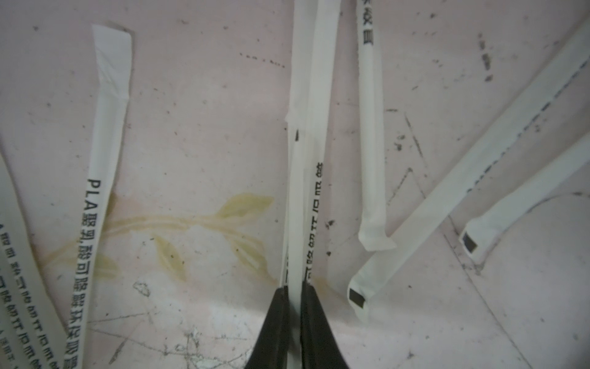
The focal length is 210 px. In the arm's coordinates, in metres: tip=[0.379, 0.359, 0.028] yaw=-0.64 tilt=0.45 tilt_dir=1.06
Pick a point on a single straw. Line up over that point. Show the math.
Single straw: at (295, 224)
Spot straight below the gripper: (293, 300)
Offset right in the image ~ 0.001 m
Offset up in the image ~ 0.033 m
Image right, in the arm's axes = (cos(yaw), sin(yaw)) = (cos(-0.64), sin(-0.64)) = (0.802, -0.597)
Image up, in the arm's axes = (-sin(yaw), cos(yaw)) = (0.597, 0.802)
Move = offset right * image right + offset up * image up = 0.001 * (0.802, -0.597) + 0.033 * (0.597, 0.802) = (0.021, 0.026) m
Goal = tip + move = (0.379, 0.359) + (0.021, 0.026) = (0.400, 0.385) m
Length of the move = sqrt(0.021**2 + 0.026**2) = 0.033 m
Lined up already (within 0.02 m)? 0.033 >= 0.02, so no
